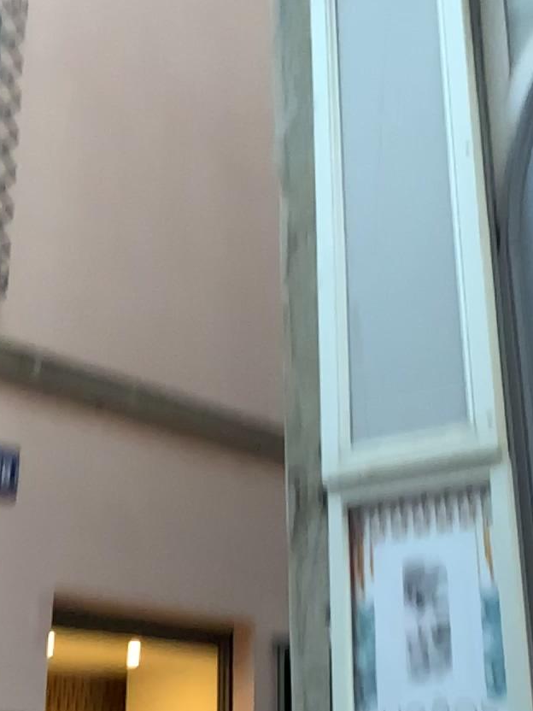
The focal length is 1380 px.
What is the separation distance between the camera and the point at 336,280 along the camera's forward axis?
3772mm

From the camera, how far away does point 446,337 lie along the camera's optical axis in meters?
3.54

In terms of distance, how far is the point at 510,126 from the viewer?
12.0ft

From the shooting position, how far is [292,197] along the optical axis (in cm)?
409

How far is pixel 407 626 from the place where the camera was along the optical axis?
3435mm

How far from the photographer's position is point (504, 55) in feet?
12.2

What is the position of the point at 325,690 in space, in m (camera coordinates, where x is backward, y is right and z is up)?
(-3.52, 0.15, -0.82)

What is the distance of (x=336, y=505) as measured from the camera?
3.62 m

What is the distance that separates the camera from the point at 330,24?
13.2 feet

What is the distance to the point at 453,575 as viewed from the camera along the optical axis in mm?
3390
